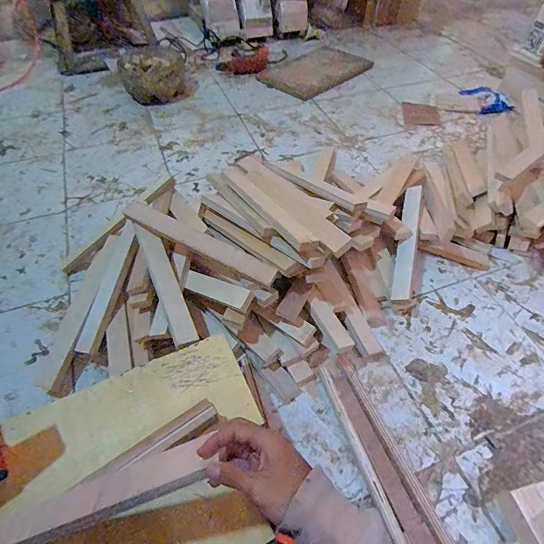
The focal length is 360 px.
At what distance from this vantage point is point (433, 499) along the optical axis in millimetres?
575

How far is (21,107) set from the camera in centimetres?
127.1

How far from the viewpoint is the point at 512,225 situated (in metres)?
0.876

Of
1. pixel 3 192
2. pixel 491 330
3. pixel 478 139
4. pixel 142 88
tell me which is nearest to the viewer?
pixel 491 330

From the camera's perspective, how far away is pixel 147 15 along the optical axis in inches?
59.56

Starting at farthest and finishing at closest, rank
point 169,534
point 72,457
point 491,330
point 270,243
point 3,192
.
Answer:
point 3,192, point 491,330, point 270,243, point 72,457, point 169,534

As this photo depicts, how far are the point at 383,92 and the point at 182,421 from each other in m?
1.364

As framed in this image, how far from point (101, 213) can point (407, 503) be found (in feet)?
3.189

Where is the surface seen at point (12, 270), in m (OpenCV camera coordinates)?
(-0.622, -0.005, 0.861)

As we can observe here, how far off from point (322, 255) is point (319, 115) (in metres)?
0.834

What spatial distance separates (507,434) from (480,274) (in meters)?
0.370

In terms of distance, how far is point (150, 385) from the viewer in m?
0.567

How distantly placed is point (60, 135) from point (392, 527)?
4.504 ft

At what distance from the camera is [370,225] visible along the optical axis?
829 millimetres

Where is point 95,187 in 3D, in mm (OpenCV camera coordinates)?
(-519, -248, 1058)

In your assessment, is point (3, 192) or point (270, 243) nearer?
point (270, 243)

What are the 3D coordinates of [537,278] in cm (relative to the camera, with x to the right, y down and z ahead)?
(62.5, 1.5, 84.7)

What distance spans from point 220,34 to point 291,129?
75.4 centimetres

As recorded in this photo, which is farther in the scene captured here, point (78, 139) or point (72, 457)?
point (78, 139)

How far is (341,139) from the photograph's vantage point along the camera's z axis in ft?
3.885

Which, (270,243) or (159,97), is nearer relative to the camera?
(270,243)

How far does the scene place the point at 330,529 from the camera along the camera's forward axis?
11.83 inches

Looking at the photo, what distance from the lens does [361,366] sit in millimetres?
709
